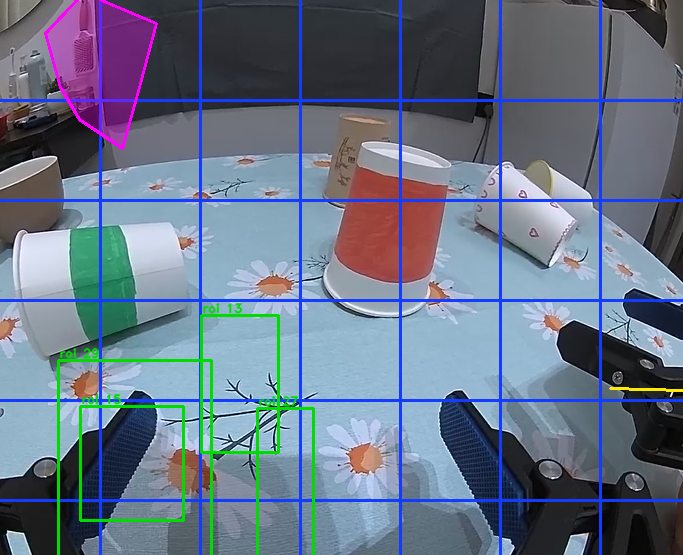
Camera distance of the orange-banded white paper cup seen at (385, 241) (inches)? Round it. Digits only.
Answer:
8
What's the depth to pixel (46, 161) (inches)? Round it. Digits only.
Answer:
10
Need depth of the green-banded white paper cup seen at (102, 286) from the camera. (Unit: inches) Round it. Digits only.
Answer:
6
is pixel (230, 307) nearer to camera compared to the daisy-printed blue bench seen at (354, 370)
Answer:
No
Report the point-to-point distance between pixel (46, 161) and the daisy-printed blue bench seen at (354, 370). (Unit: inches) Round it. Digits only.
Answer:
15
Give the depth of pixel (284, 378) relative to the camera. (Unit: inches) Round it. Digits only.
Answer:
7
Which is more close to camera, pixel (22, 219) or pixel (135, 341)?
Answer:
pixel (135, 341)
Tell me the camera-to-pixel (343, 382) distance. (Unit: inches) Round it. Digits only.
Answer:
7
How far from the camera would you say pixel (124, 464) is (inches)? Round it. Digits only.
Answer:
3
